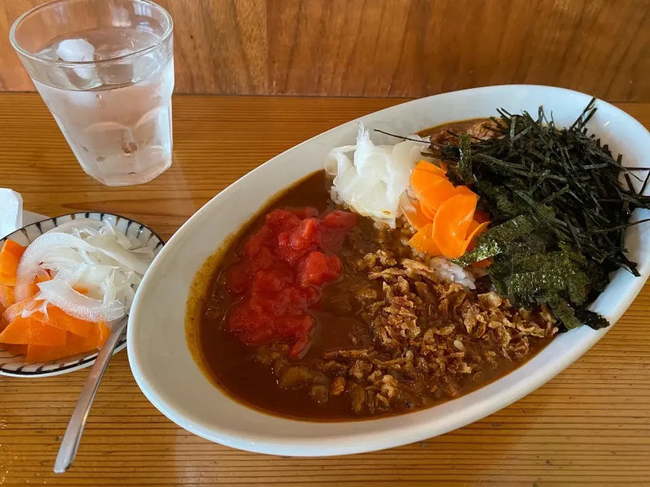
[request] The ice cube near (78,55) — real length?
[reply] 1 inch
[request] How wide is the beef tomato curry near (352,315) from the gripper's point of view?
[reply] 6 inches
[request] Depth reading at the metal spoon near (85,402)?
[reply] 12 inches
[request] What's the depth to the beef tomato curry near (352,315)?
[reply] 14 inches
[request] Distance, the beef tomato curry near (352,315) to the ice cube near (78,55)?
[reply] 9 inches
